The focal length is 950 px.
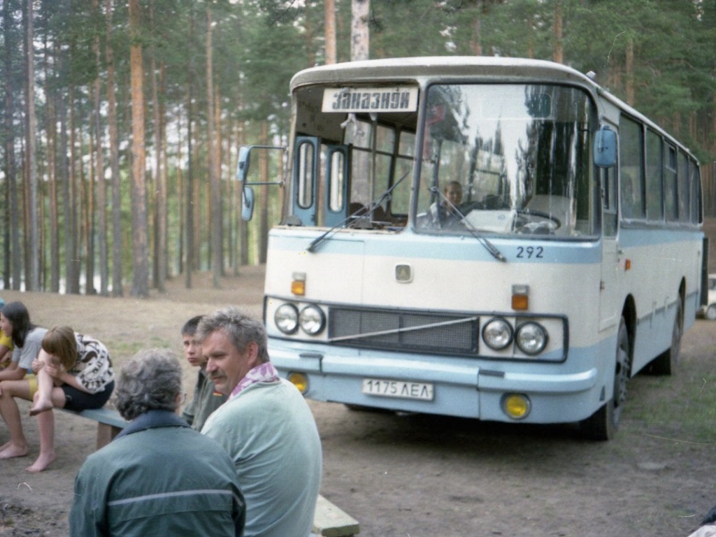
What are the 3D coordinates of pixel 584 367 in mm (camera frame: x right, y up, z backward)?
(1699, -743, -7169)

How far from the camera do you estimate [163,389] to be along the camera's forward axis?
10.0ft

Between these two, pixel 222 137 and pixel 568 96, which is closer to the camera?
pixel 568 96

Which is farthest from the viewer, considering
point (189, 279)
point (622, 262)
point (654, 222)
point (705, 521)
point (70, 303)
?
point (189, 279)

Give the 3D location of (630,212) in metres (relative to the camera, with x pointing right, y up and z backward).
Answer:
(2.53, 0.52, -8.85)

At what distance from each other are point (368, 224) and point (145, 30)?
30.2 feet

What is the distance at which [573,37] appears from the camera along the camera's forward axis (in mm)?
23098

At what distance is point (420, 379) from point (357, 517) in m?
1.38

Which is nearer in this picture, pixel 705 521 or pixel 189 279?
pixel 705 521

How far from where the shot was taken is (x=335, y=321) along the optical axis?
7629mm

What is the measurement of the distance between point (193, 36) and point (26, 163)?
18.6 m

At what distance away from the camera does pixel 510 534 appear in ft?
19.5

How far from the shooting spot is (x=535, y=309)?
7075 millimetres

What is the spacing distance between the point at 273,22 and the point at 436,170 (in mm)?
10645

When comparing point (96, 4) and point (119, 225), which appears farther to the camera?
point (119, 225)

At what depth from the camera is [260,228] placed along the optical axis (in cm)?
5559

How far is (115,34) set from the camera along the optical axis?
1302 cm

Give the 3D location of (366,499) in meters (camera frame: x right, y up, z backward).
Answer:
(0.06, -1.61, -6.63)

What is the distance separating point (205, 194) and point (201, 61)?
972 inches

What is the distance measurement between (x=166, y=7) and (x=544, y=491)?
1133cm

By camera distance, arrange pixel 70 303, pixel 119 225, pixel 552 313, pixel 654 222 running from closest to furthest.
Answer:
1. pixel 552 313
2. pixel 654 222
3. pixel 70 303
4. pixel 119 225

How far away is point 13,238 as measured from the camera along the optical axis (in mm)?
8896

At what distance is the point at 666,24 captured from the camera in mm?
23365
